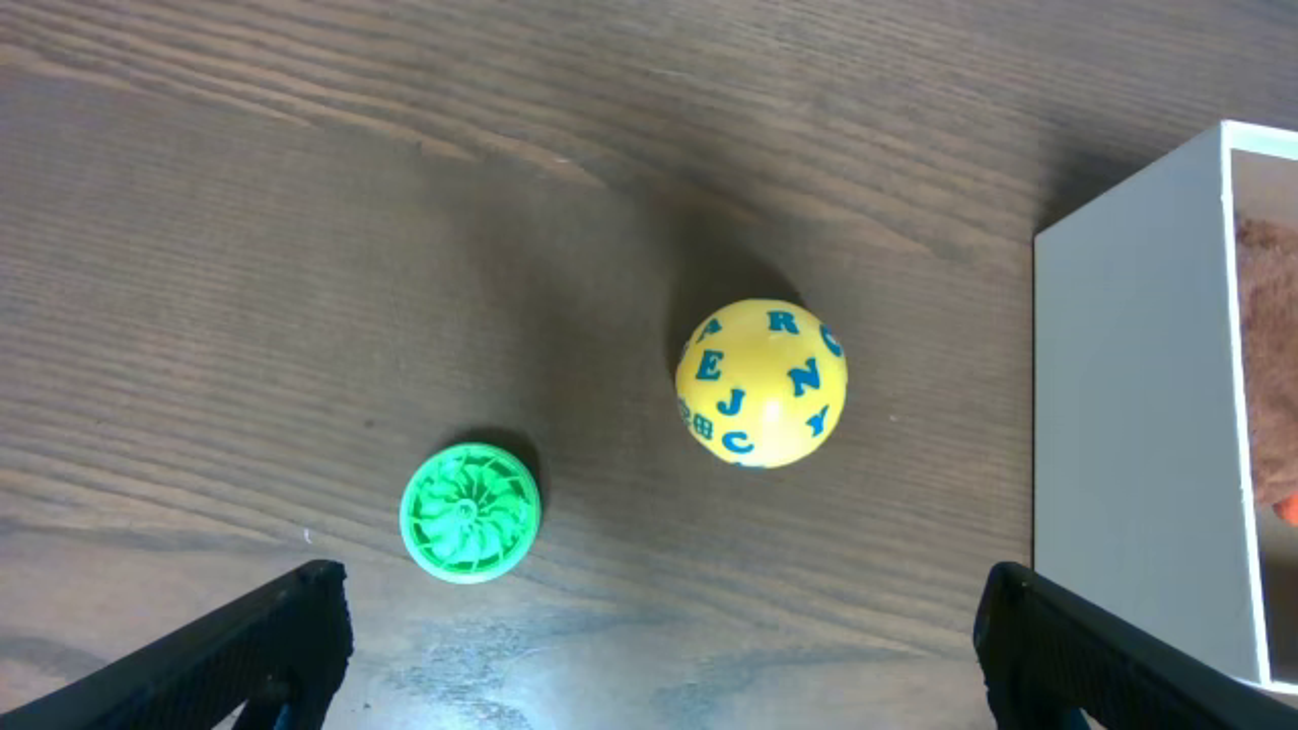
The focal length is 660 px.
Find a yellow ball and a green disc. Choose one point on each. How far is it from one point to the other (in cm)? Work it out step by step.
Yellow ball: at (763, 363), depth ≈ 23.0 cm
Green disc: at (471, 503), depth ≈ 24.7 cm
Difference across the image ≈ 11.9 cm
Depth difference = 24.7 − 23.0 = 1.7 cm
Total distance = √(difference across the image² + depth difference²) = √(11.9² + 1.7²) = 12.0 cm
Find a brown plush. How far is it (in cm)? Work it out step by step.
Location: (1264, 240)
Opposite edges: (1267, 222), (1267, 503)
Span in pixels = 503 − 222 = 281 px
True span ≈ 10.9 cm
Depth = focal length × true span / span in pixels = 660 × 10.9 / 281 = 25.6 cm
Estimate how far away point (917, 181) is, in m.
0.326
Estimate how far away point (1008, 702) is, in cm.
8.7
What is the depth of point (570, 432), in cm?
28.2
